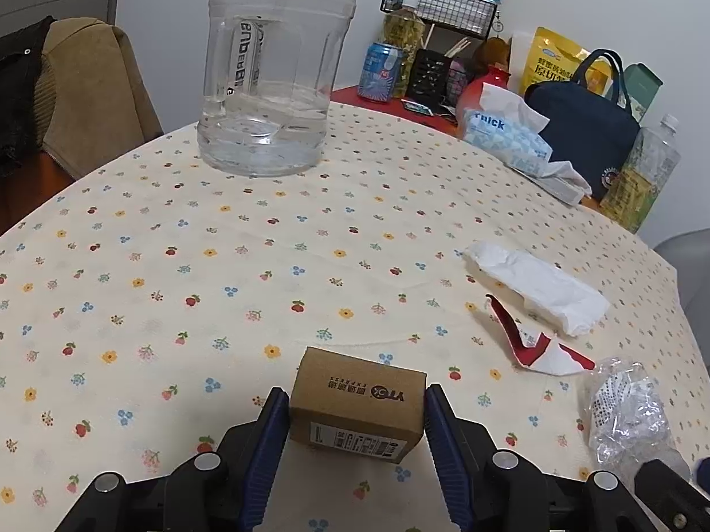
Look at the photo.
Input: Is the small brown cardboard box's width under 0.1 m? Return JSON.
Output: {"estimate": true}
Input: distance from the small brown cardboard box near (x=360, y=406) to the table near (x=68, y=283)? Answer in m. Return JSON.
Output: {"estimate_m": 0.178}
Input: Of the two, the table and the small brown cardboard box, which one is farther back? Return JSON.
Output: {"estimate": "table"}
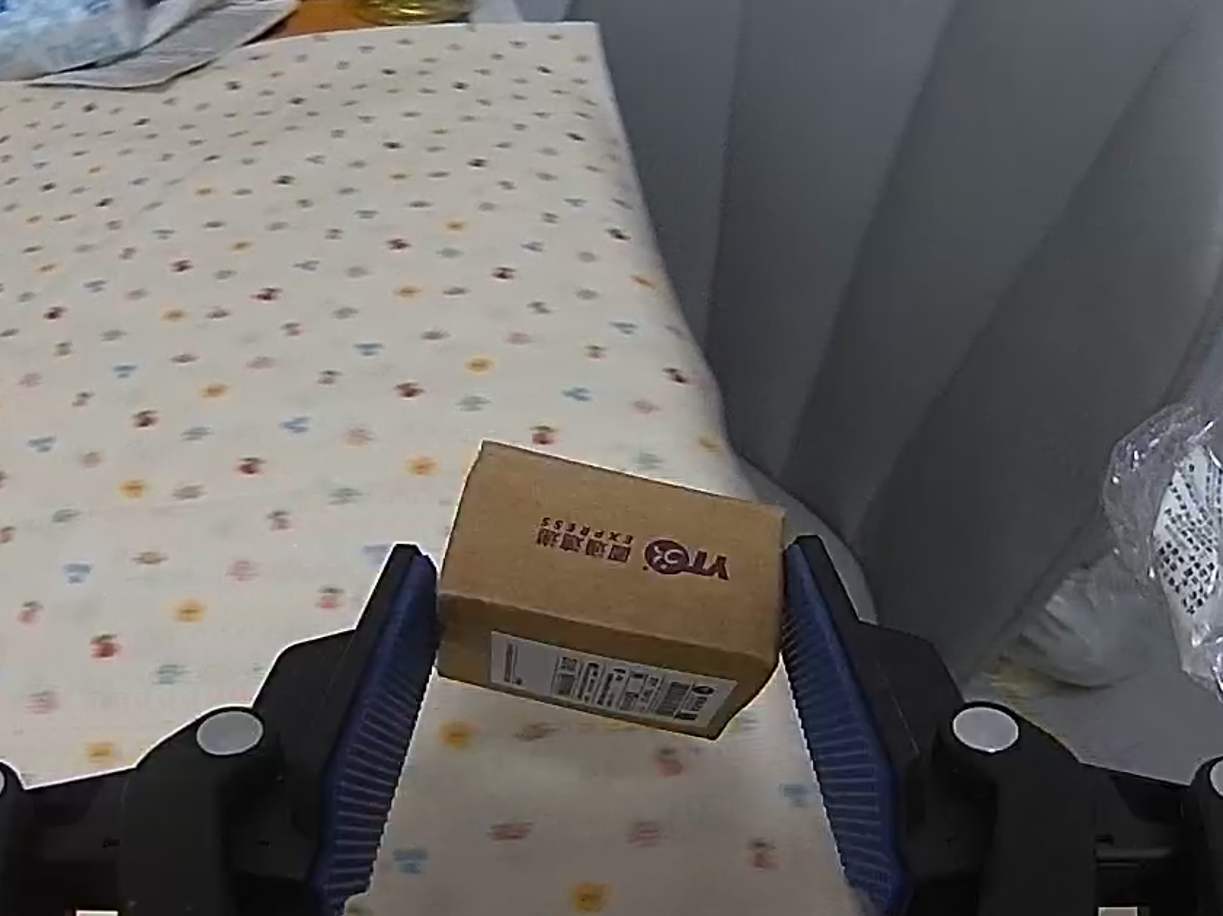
Input: distance from the small brown cardboard box near (x=611, y=608) to the tissue box near (x=44, y=19)? Answer in m. Return JSON.
Output: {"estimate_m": 0.545}
Input: Of the two, the tissue box near (x=44, y=19) and the small brown cardboard box near (x=611, y=608), which one is farther back? Return JSON.
Output: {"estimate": "tissue box"}
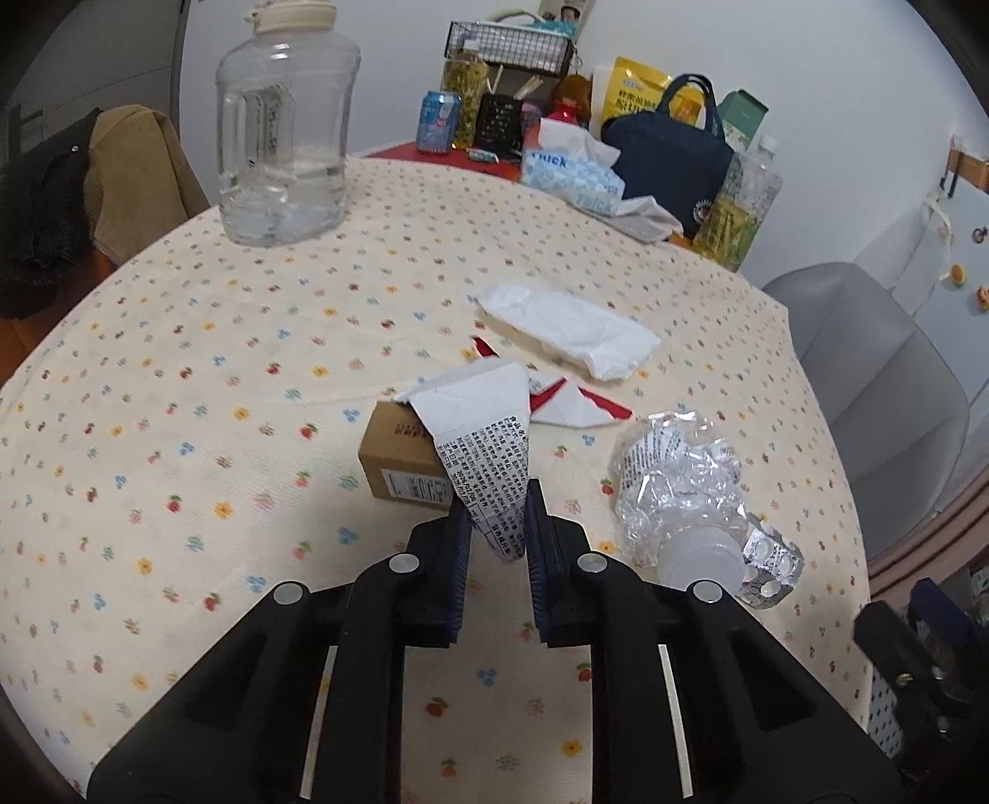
Input: distance from the tissue pack near (x=571, y=173) to the empty foil pill blister near (x=772, y=566)? Answer in m. Return JSON.
Output: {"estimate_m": 0.479}
Input: Of the two, the navy bag and the flowered tablecloth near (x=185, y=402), which one is farther back? Return JSON.
Output: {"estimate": "navy bag"}
